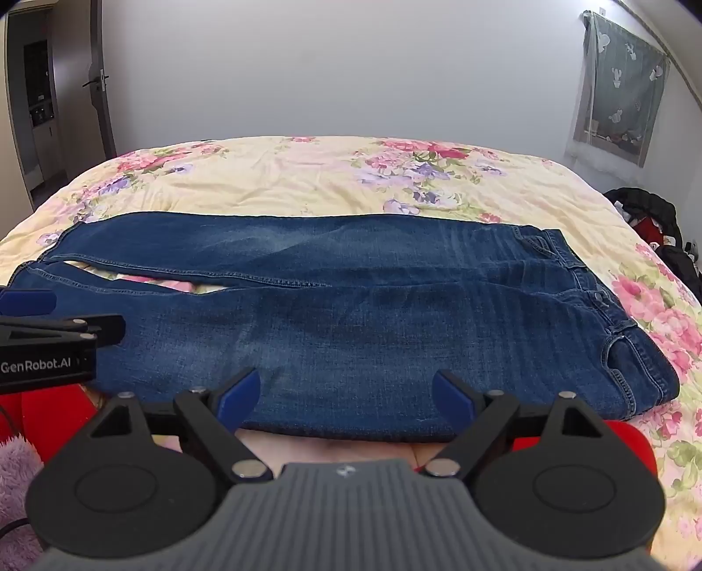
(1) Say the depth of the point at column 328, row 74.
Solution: 65.3 inches
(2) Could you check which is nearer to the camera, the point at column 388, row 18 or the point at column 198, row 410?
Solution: the point at column 198, row 410
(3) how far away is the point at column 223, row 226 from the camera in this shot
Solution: 21.2 inches
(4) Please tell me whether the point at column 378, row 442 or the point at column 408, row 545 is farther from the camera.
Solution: the point at column 378, row 442
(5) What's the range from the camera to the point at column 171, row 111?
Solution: 72.0 inches
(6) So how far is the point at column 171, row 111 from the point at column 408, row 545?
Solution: 101.0 inches
